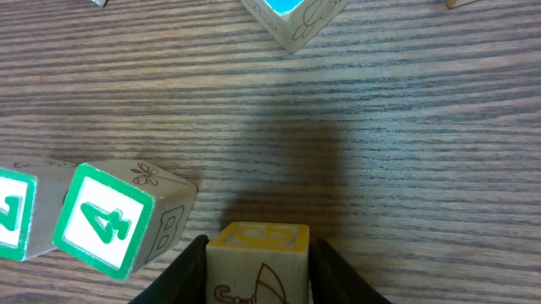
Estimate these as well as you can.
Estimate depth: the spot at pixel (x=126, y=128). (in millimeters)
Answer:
Maybe 119 millimeters.
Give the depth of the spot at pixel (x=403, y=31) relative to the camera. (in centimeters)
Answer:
Around 10.0 centimeters.
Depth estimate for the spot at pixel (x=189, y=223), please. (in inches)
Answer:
Close to 4.5 inches.
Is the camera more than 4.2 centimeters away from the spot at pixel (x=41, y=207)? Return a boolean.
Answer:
true
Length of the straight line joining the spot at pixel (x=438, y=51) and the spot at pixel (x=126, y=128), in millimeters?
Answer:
Straight line: 127 millimeters.
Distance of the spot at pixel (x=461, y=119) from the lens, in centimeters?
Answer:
The spot at pixel (x=461, y=119) sits about 9.6 centimeters away.
